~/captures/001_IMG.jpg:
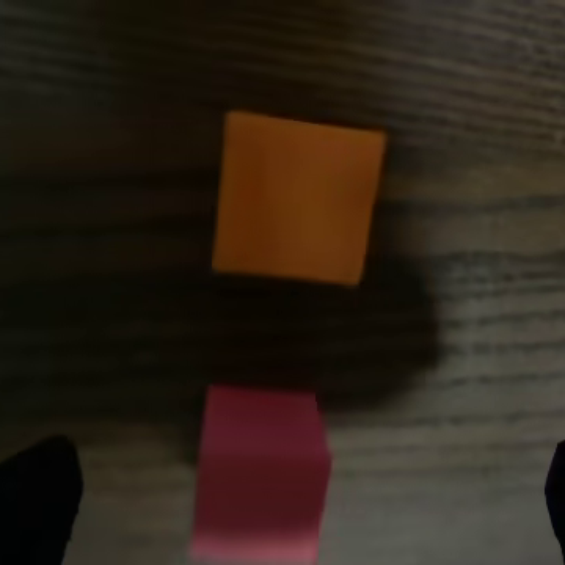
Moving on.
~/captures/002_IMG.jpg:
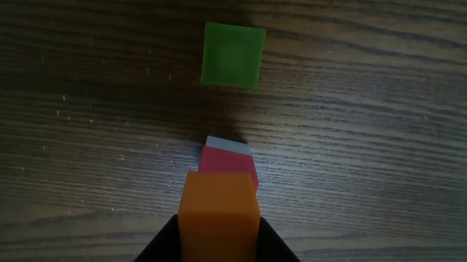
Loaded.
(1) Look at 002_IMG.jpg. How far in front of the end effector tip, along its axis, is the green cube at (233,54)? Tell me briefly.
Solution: Something like 4.4 cm.
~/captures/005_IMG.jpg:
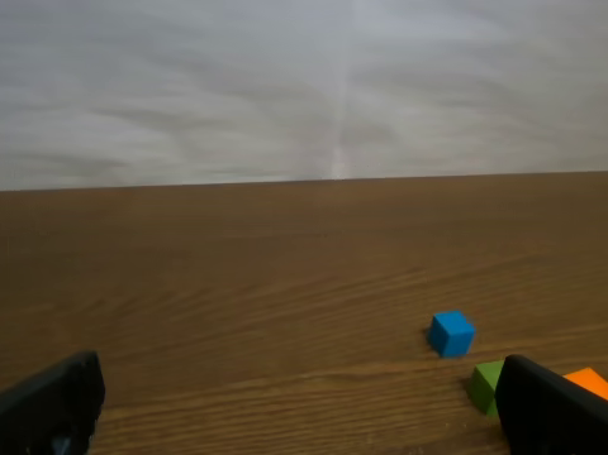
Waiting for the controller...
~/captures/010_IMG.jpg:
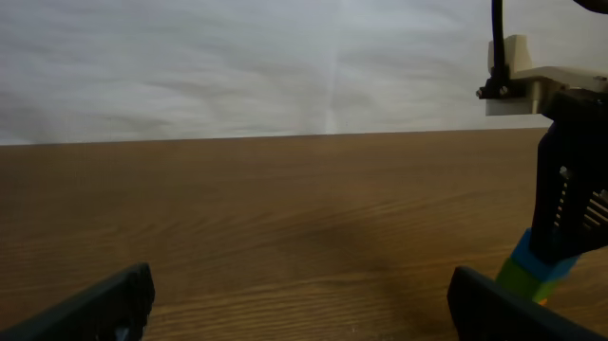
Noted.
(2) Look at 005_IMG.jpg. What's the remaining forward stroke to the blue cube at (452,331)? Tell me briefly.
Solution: Estimated 20.3 cm.
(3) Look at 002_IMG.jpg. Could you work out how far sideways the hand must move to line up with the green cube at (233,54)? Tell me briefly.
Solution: Around 0.5 cm to the right.
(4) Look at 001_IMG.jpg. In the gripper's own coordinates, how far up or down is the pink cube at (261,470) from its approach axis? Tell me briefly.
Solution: Target offset 0.3 cm up.
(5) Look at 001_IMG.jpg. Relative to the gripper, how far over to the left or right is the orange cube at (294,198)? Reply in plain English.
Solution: Roughly 0.3 cm to the left for the orange cube at (294,198).
